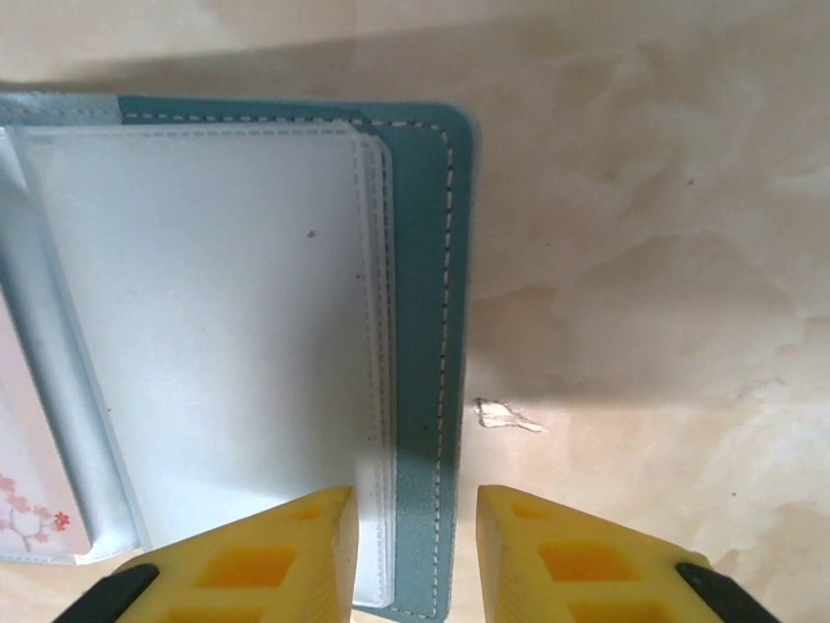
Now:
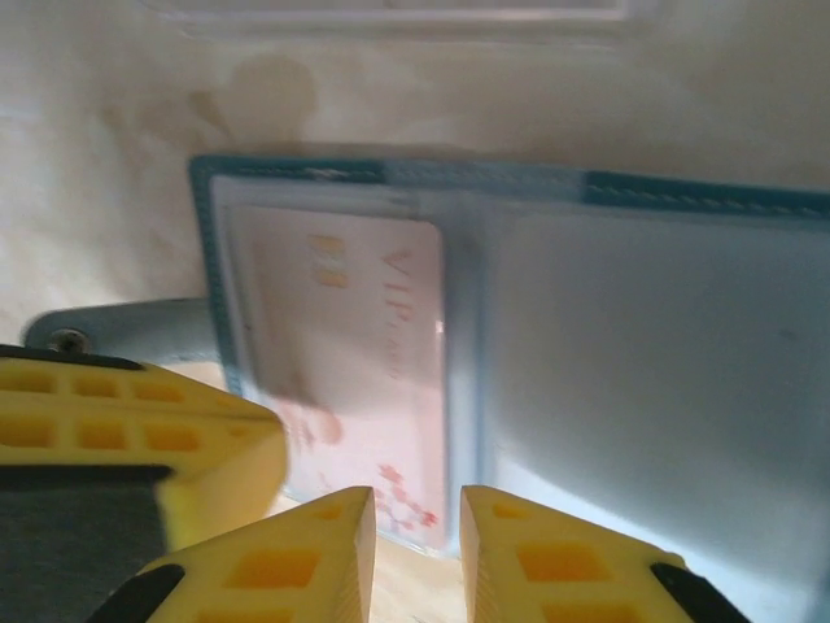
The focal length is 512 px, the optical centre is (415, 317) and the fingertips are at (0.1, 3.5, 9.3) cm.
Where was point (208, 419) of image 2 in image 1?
out of view
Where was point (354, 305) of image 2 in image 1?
out of view
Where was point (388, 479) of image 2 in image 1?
[2, 489]
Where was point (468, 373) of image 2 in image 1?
[57, 328]
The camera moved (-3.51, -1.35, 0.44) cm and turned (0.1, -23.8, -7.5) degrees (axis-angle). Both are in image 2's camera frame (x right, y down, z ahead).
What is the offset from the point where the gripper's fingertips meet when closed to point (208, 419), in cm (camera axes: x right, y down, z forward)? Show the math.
Match in image 1: out of view, so can't triangulate
Depth by eye ≈ 10.6 cm
Right of the camera = (x - centre x) · depth / focal length = (208 - 415) · 10.6 / 512 = -4.3 cm
Down from the camera = (y - centre y) · depth / focal length = (419 - 317) · 10.6 / 512 = 2.1 cm
From the fingertips = (right, down, depth) - fingertips = (-4.3, 2.1, 10.6) - (0.1, 3.5, 9.3) = (-4.4, -1.4, 1.3) cm
Would the fingertips close on that exact spot? no
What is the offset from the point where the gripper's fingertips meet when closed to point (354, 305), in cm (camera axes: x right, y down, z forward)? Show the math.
Match in image 1: out of view, so can't triangulate
Depth by eye ≈ 11.5 cm
Right of the camera = (x - centre x) · depth / focal length = (354 - 415) · 11.5 / 512 = -1.4 cm
Down from the camera = (y - centre y) · depth / focal length = (305 - 317) · 11.5 / 512 = -0.3 cm
From the fingertips = (right, down, depth) - fingertips = (-1.4, -0.3, 11.5) - (0.1, 3.5, 9.3) = (-1.5, -3.8, 2.2) cm
Would the fingertips close on that exact spot? no
